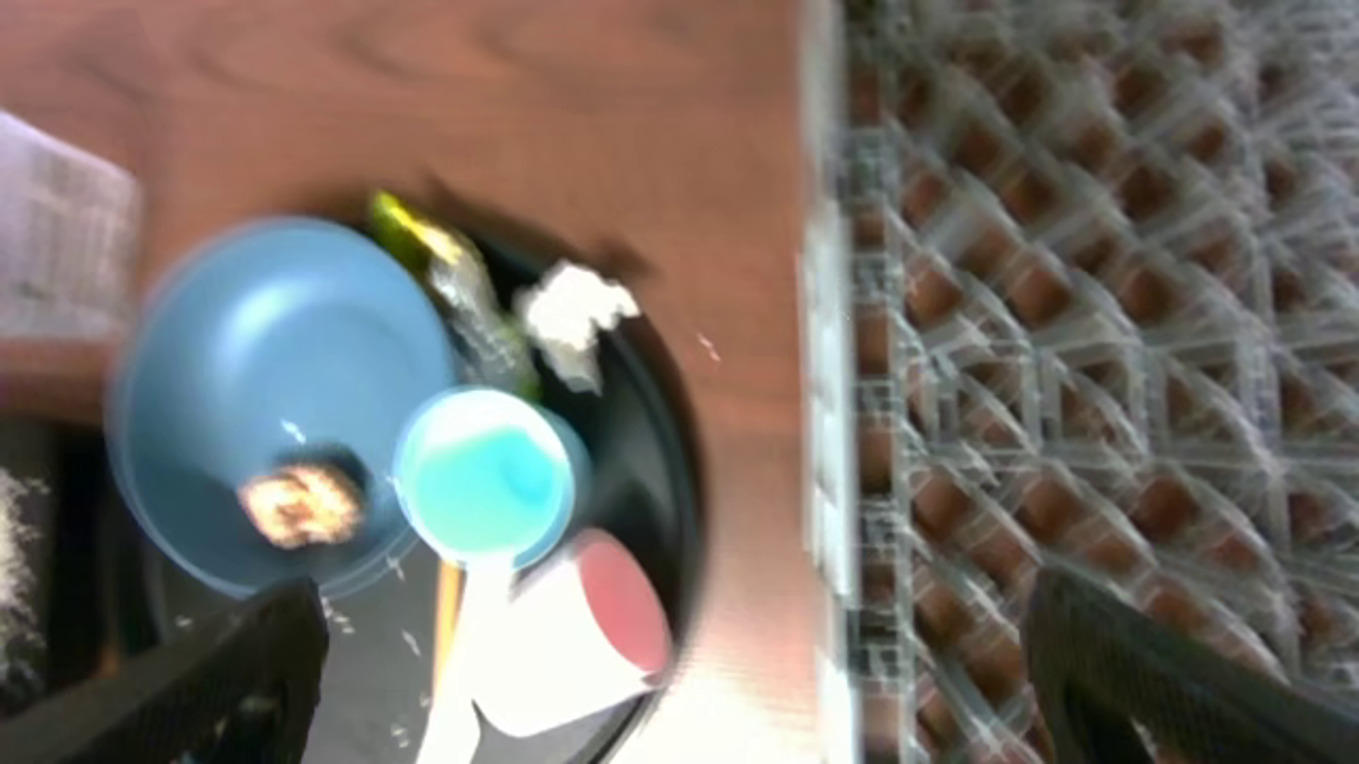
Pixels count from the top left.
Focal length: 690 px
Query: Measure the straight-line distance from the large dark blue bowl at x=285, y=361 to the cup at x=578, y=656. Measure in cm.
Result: about 25.7 cm
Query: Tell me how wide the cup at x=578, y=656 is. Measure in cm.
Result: about 7.2 cm
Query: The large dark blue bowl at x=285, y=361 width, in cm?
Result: about 15.3 cm
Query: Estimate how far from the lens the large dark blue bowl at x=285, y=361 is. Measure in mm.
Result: about 415 mm
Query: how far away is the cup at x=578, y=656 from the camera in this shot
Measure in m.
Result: about 0.311 m
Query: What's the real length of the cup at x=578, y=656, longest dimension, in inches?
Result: about 4.0 in
